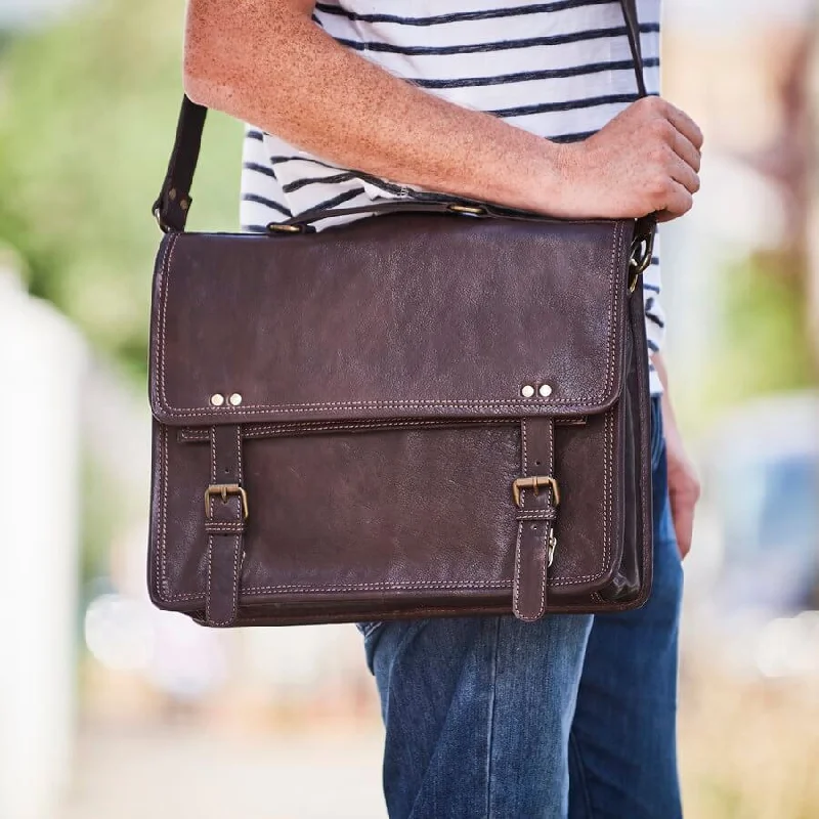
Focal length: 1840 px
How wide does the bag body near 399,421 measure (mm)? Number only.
382
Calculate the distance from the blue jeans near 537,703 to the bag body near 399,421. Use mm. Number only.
240
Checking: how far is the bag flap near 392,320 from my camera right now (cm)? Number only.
142.3
